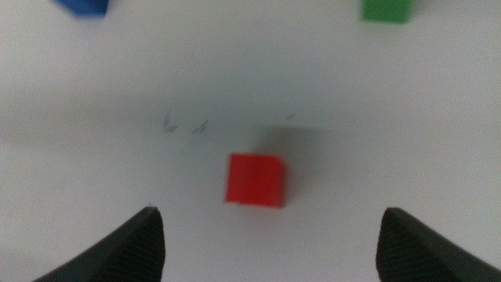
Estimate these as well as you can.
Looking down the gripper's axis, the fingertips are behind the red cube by 20.1 cm.
